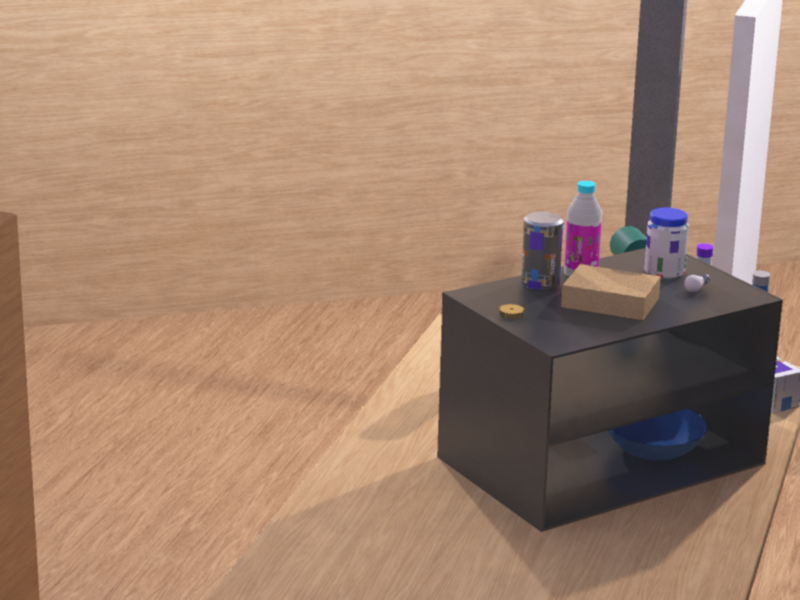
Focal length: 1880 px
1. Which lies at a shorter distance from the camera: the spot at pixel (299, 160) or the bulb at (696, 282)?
the bulb at (696, 282)
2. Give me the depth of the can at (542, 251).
roughly 3.15 m
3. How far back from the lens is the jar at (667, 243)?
roughly 3.21 m
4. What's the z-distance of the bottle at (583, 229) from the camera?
roughly 3.20 m
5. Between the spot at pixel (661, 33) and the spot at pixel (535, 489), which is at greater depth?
the spot at pixel (661, 33)
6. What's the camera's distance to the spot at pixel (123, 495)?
roughly 4.60 m
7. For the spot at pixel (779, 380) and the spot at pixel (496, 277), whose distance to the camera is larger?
the spot at pixel (496, 277)
